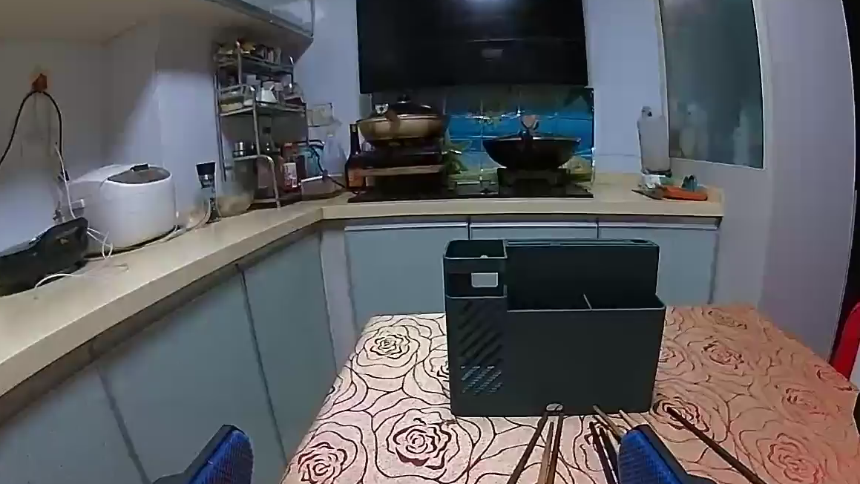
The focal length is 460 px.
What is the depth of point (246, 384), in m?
0.938
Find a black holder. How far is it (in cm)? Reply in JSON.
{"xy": [545, 323], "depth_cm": 40.9}
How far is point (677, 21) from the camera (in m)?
1.250
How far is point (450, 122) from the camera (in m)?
1.702
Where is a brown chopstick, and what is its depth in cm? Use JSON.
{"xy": [553, 450], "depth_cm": 38.9}
